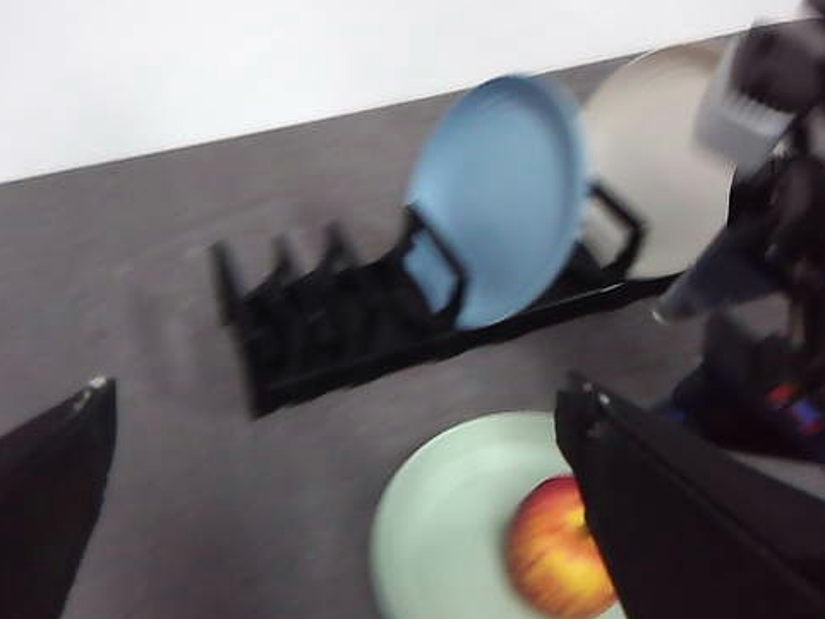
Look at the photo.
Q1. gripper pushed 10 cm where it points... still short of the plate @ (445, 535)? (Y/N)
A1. Y.

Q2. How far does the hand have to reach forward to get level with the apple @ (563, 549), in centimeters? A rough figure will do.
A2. 23 cm.

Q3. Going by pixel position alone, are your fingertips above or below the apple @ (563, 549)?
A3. Above.

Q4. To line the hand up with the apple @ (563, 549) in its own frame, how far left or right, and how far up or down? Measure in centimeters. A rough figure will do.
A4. 12 cm to the right, 24 cm down.

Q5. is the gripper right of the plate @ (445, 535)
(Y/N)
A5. N.

